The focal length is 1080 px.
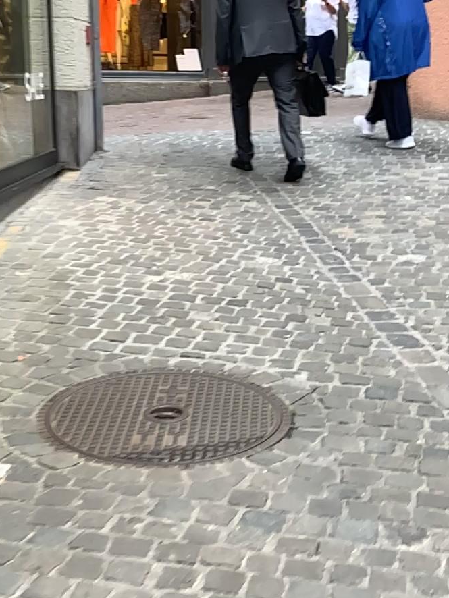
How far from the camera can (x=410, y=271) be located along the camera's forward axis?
4801mm

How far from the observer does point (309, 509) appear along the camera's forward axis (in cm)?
272

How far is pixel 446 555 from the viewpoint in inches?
98.7

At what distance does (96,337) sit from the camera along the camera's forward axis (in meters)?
3.94

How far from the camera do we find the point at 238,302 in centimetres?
436

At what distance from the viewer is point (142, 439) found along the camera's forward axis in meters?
3.11

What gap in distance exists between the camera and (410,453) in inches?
120

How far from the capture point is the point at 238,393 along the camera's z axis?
3464 millimetres

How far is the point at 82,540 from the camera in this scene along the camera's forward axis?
255 centimetres
